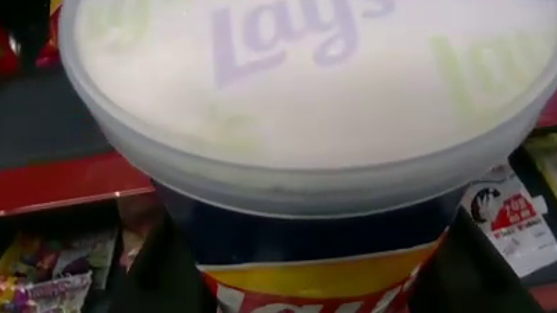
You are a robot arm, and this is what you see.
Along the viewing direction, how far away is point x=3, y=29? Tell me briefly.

525 millimeters, roughly.

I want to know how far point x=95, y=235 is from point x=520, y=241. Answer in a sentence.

I'd say 743 millimeters.

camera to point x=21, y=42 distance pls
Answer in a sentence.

It's roughly 534 millimeters from the lens.

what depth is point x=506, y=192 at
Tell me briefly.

Maybe 755 millimeters.

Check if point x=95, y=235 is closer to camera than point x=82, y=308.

No.

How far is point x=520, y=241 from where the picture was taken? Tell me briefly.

Maybe 715 millimeters.

